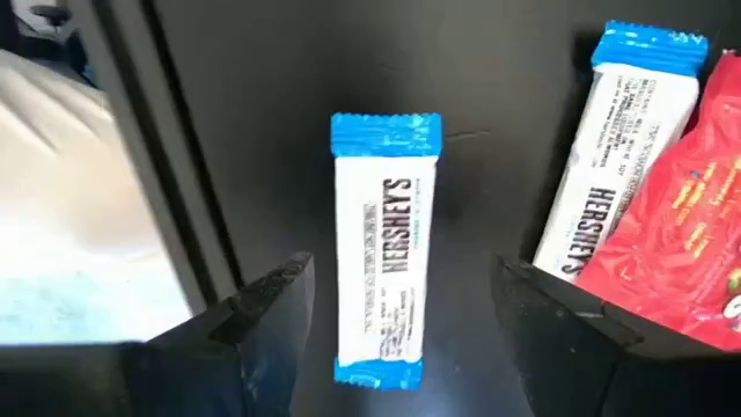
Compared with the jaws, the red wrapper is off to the right.
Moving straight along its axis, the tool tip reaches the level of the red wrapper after 1 cm.
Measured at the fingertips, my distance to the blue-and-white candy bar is 1 cm.
